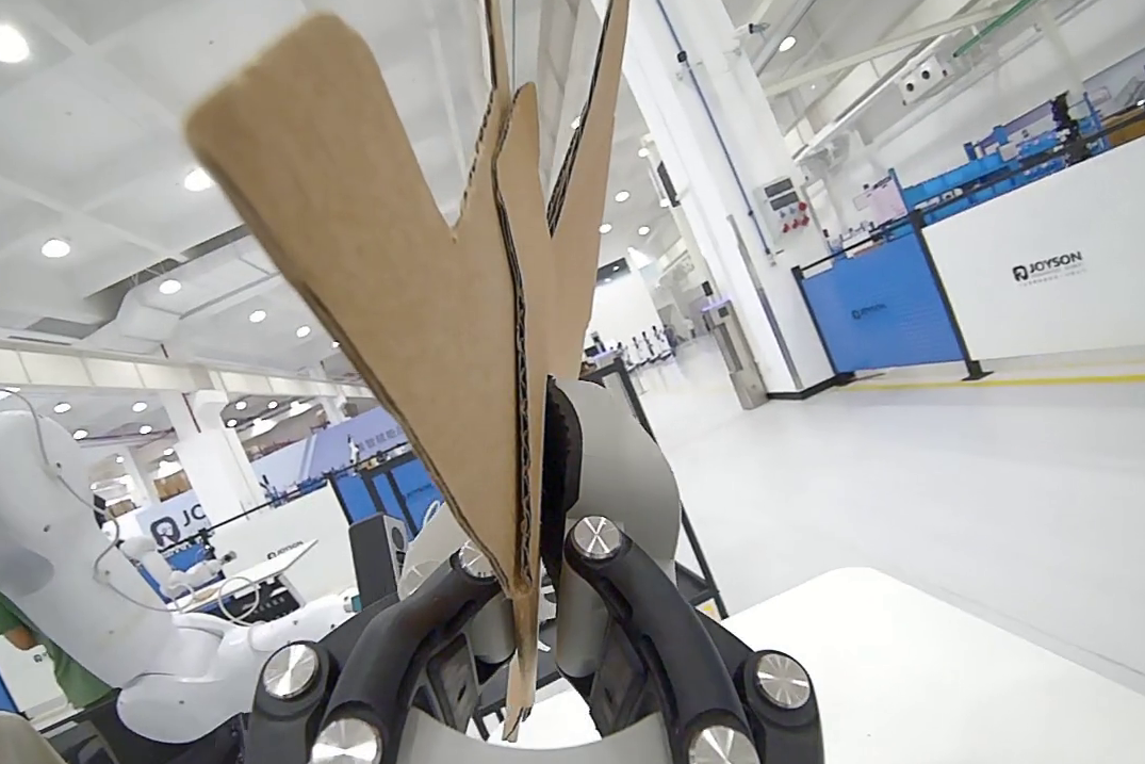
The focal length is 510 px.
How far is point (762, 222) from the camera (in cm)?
374.7
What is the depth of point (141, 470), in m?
5.301
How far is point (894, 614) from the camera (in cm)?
57.6
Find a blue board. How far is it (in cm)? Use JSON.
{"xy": [880, 311], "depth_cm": 342.8}
